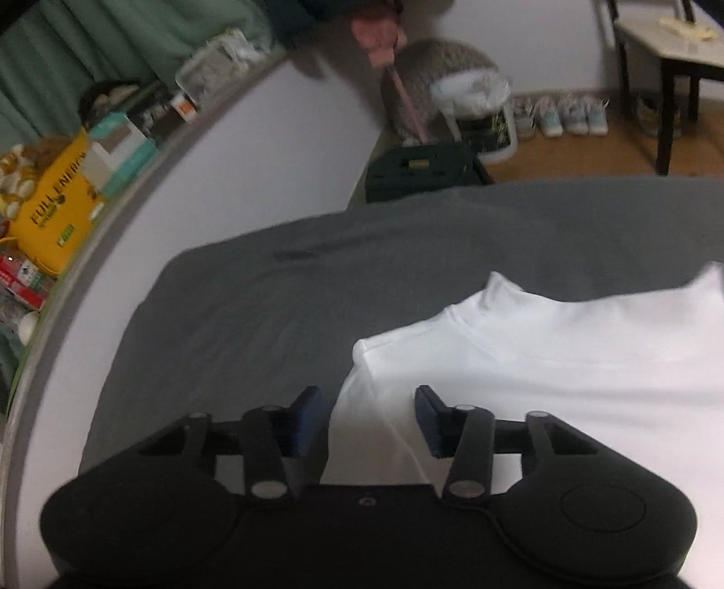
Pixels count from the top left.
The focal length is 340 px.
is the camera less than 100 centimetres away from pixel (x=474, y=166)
yes
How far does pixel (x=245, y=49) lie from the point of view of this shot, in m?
approx. 0.64 metres
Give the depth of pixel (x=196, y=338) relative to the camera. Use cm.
approx. 33 centimetres
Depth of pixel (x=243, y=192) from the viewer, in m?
approx. 0.68 metres
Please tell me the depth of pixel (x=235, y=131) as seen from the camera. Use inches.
approx. 25 inches
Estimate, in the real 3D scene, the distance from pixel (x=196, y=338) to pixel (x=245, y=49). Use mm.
approx. 793 millimetres
